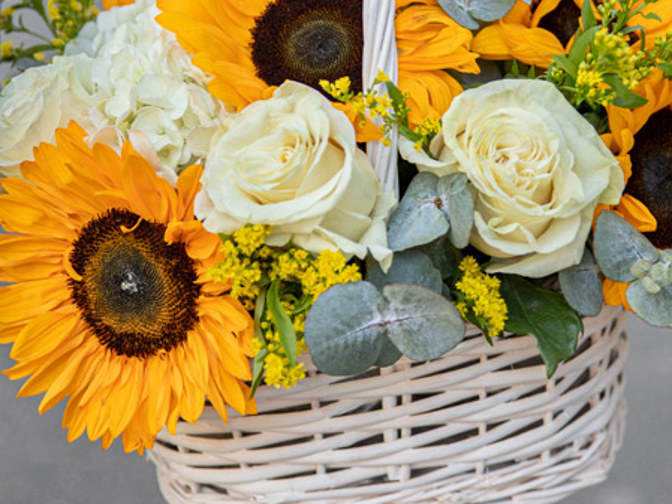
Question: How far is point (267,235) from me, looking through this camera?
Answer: roughly 104.4 centimeters

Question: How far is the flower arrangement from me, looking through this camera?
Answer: roughly 103.6 centimeters

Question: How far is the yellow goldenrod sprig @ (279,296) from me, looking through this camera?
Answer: roughly 105.3 centimeters

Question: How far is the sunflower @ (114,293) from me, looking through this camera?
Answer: roughly 106.4 centimeters

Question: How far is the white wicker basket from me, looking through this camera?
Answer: roughly 108.2 centimeters

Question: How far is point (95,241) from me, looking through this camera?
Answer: roughly 107.2 centimeters

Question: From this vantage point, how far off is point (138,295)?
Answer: roughly 106.4 centimeters

